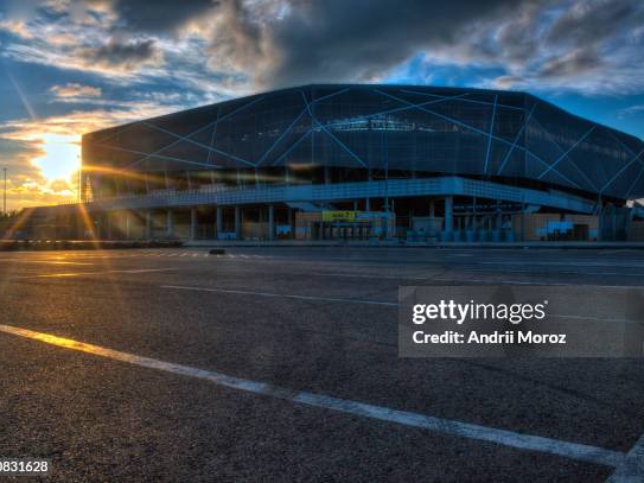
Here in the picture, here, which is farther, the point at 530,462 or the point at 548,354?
the point at 548,354

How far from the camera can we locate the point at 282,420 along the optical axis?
3.16 m

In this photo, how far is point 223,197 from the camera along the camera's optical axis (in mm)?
79081

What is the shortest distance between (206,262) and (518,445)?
18785 millimetres

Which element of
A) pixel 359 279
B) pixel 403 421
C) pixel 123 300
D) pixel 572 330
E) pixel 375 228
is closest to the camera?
pixel 403 421

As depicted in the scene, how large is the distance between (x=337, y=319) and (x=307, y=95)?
74636mm

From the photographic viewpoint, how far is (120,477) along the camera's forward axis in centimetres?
246

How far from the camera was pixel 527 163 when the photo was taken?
7737 cm

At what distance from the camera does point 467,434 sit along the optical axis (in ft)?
9.47

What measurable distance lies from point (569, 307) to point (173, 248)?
134ft

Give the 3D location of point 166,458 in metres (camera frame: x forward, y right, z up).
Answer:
(2.65, -0.77, -1.08)

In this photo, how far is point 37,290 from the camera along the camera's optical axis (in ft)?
35.1

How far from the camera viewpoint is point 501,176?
258ft

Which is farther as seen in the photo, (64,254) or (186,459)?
(64,254)

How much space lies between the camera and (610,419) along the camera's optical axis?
3072 millimetres

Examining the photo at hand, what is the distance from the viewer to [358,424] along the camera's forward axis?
3076mm

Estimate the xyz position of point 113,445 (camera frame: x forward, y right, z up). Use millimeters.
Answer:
(2811, -1097, -1073)

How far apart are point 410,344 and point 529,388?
172 cm

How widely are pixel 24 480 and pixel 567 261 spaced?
2010 cm

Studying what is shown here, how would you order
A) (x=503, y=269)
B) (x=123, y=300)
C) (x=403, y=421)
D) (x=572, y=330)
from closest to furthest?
(x=403, y=421) → (x=572, y=330) → (x=123, y=300) → (x=503, y=269)

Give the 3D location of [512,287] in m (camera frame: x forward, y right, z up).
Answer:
(10.58, 3.84, -0.93)

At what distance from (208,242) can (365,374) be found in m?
64.7

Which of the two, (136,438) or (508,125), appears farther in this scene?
(508,125)
